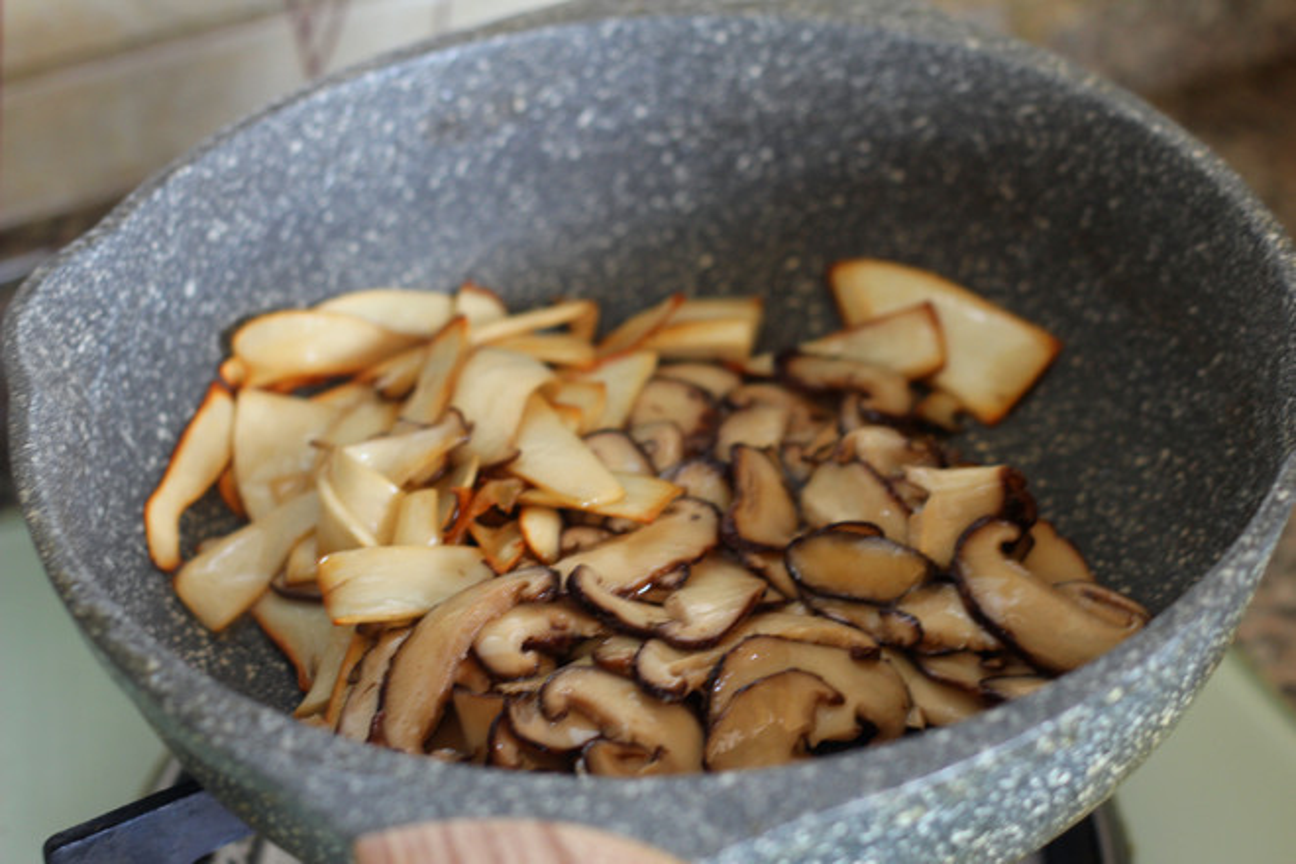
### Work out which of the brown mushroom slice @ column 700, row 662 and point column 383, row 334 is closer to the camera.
The brown mushroom slice @ column 700, row 662, it seems.

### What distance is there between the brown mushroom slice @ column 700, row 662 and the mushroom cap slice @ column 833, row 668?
It's about 2.8 centimeters.

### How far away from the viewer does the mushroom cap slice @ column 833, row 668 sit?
The depth is 37.7 centimeters.

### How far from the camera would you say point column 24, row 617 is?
Close to 49.5 centimeters.

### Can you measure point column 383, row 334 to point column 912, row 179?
Around 14.5 centimeters.

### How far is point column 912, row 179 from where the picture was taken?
It's roughly 48.9 centimeters from the lens.

